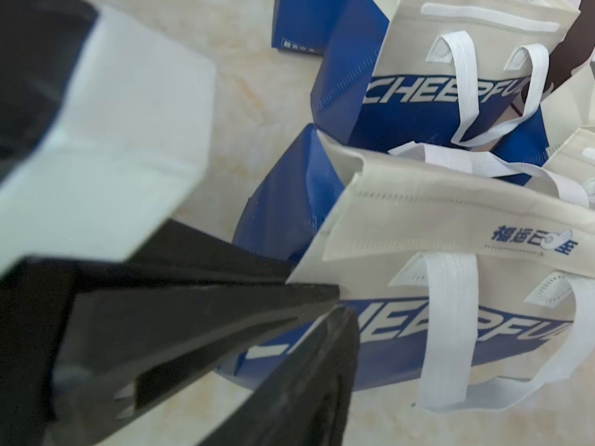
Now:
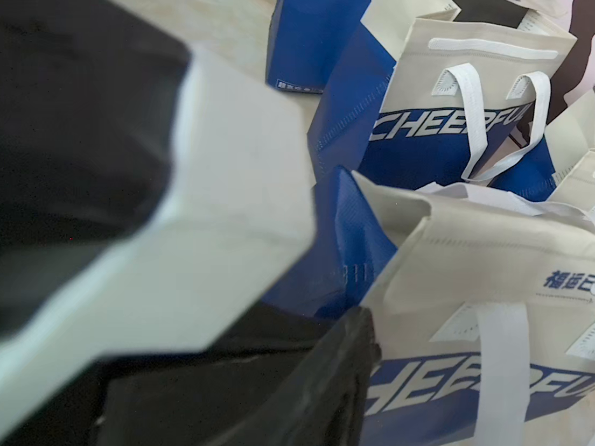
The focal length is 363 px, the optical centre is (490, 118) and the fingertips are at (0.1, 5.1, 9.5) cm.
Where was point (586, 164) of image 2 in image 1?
[575, 141]
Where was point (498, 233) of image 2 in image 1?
[436, 189]
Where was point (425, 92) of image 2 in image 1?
[419, 58]
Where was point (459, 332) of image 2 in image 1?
[416, 278]
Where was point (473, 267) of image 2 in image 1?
[415, 220]
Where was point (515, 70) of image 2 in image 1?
[513, 41]
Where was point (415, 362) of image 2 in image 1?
[378, 303]
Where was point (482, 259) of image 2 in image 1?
[423, 212]
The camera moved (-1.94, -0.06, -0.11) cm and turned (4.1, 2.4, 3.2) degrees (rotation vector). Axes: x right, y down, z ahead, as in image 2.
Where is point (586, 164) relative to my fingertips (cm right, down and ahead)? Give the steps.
Match in image 1: (575, 141)
Lens distortion: small
With the camera's turn undone = (575, 141) rotated by (-4.1, -2.4, -3.2) degrees = (561, 163)
Parallax in x = 561 - 586 = -25 px
Pixels from centre = 561 - 490 = 71 px
Depth = (focal length · move right - pixels from centre · move ahead) / parallax = (363 · (-1.94) - 71 · (-0.11)) / (-25) = (-704.22 - (-7.81)) / (-25) = -696.41 / (-25) = 27.9 cm
Right of the camera ≈ 7.3 cm
Down from the camera ≈ 3.3 cm
From the fingertips = (right, down, depth) - fingertips = (7.3, 3.3, 27.9) - (0.1, 5.1, 9.5) = (7.2, -1.8, 18.4) cm
Would closing now pinch that exact spot? no
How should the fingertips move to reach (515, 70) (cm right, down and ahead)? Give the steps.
Match in image 1: (513, 41)
Lens distortion: small
With the camera's turn undone = (513, 41) rotated by (-4.1, -2.4, -3.2) degrees = (494, 67)
Parallax in x = 494 - 515 = -21 px
Pixels from centre = 494 - 490 = 4 px
Depth = (focal length · move right - pixels from centre · move ahead) / parallax = (363 · (-1.94) - 4 · (-0.11)) / (-21) = (-704.22 - (-0.44)) / (-21) = -703.78 / (-21) = 33.5 cm
Right of the camera ≈ 2.2 cm
Down from the camera ≈ -4.1 cm
From the fingertips = (right, down, depth) - fingertips = (2.2, -4.1, 33.5) - (0.1, 5.1, 9.5) = (2.1, -9.2, 24.0) cm
Would closing now pinch that exact spot? no
